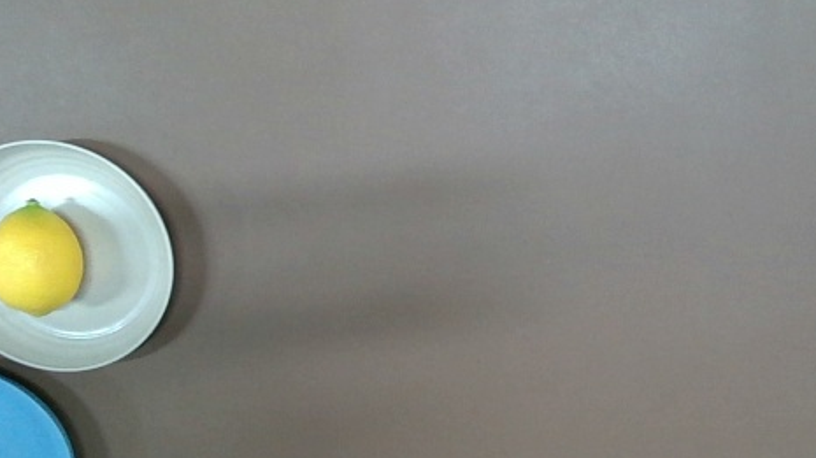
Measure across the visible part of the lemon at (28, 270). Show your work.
Physical size ≈ 7.5 cm
Endpoints: (7, 303), (63, 220)
Size in pixels = sqrt((63 - 7)^2 + (303 - 220)^2) = 100 px
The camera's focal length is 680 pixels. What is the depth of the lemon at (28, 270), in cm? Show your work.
Depth = focal length * physical size / size in pixels = 680 * 7.5 / 100 = 51.0 cm
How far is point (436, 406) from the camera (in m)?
0.620
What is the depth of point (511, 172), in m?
0.575
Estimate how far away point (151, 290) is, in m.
0.578
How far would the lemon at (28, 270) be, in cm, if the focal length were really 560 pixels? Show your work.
Depth = focal length * physical size / size in pixels = 560 * 7.5 / 100 = 42.0 cm
